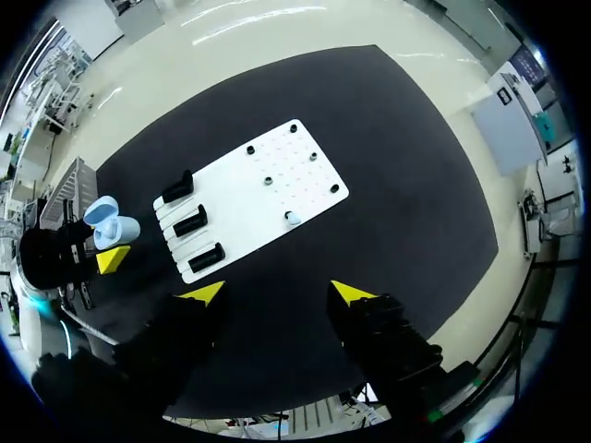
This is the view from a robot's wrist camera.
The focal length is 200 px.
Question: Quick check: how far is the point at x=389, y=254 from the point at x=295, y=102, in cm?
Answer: 31.6

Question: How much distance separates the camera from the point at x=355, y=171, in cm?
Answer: 30.1

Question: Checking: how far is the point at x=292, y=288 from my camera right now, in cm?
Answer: 27.5

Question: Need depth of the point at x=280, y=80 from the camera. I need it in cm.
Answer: 33.4

